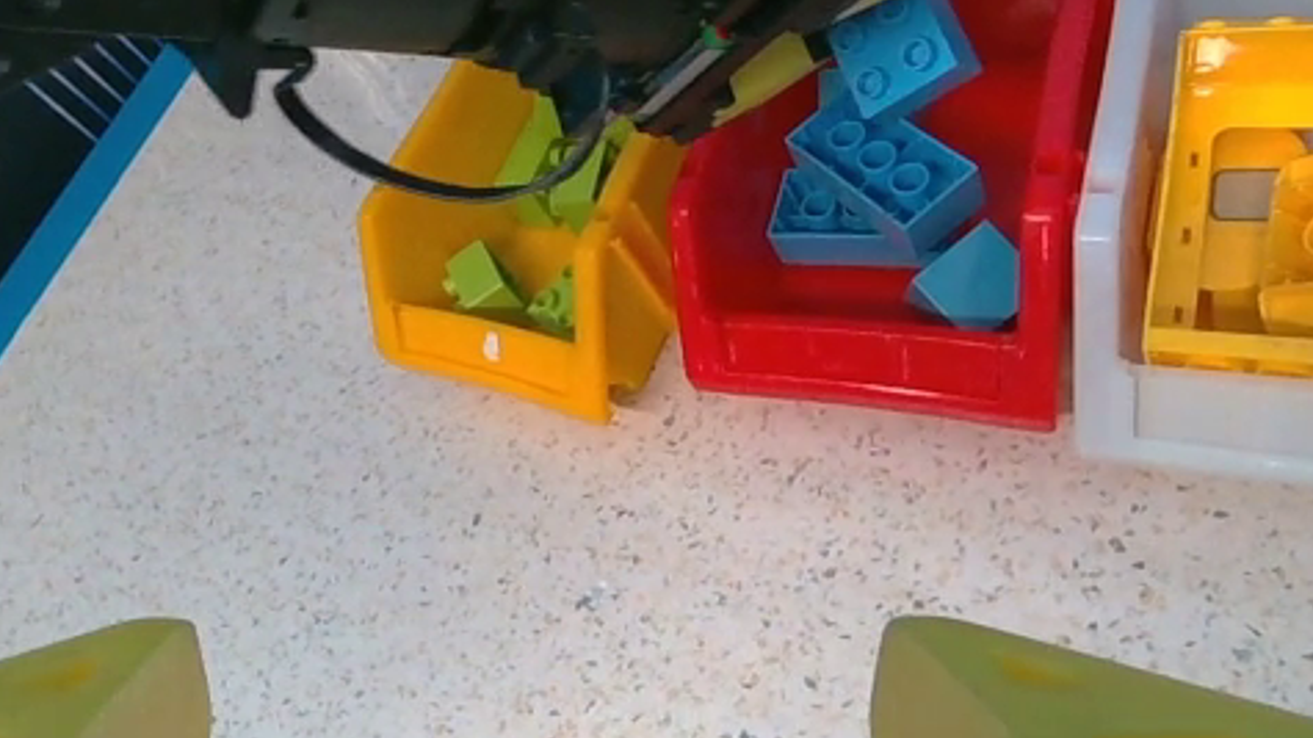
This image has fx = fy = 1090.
Input: Confirm or deny: the studs-up brick seen at <894, 175> is wider than 2 in. Return JSON.
Output: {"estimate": false}
Input: Between the blue lego seen at <899, 51> and the red plastic bin seen at <778, 330>, what's the distance (inches)? No need to be exact. Return JSON.
Output: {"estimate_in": 4}
Input: The blue lego seen at <899, 51> or the studs-up brick seen at <894, 175>, which one's closer? Return JSON.
Output: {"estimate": "blue lego"}
Input: Could you estimate how far the red plastic bin is from the camera (inches)? No need to be exact. Return JSON.
Output: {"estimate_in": 14}
